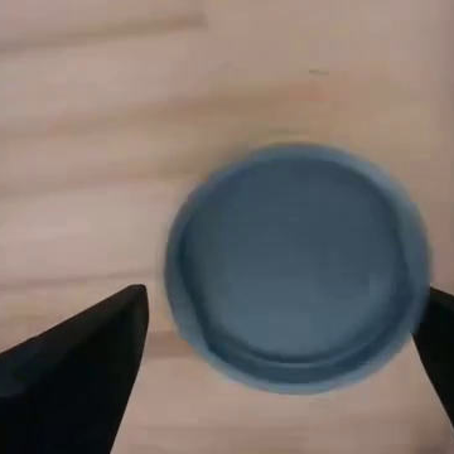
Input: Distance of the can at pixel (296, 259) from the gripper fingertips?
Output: 1.2 centimeters, roughly.
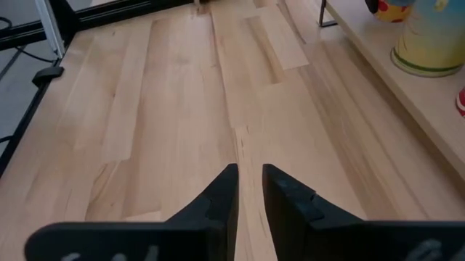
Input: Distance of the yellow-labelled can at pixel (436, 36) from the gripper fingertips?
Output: 24.2 centimeters, roughly.
